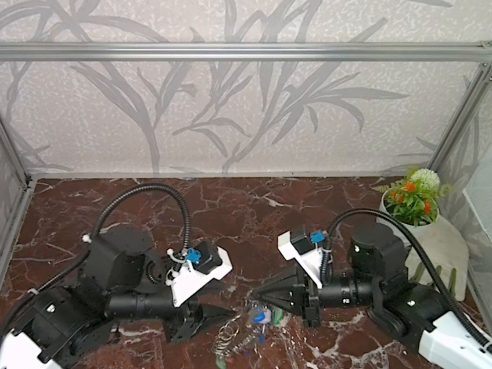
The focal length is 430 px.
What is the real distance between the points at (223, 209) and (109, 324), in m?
0.704
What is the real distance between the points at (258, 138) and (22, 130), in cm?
64.2
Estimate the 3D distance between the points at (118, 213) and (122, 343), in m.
0.374
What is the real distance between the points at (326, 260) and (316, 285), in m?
0.040
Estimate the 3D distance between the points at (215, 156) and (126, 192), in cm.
77.0
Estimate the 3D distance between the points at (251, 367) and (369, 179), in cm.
66.1
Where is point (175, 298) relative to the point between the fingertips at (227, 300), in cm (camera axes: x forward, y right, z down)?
-6.9, -7.3, -1.6
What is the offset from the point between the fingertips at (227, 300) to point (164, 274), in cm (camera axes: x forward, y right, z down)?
-2.3, -9.3, -4.2
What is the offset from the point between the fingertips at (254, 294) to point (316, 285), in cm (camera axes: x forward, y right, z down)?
-5.7, 8.5, -2.5
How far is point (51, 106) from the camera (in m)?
1.100
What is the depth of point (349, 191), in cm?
121.1
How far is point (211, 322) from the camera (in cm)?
60.9
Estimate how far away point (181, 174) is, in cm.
127.1
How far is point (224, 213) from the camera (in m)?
1.167
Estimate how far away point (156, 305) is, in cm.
55.6
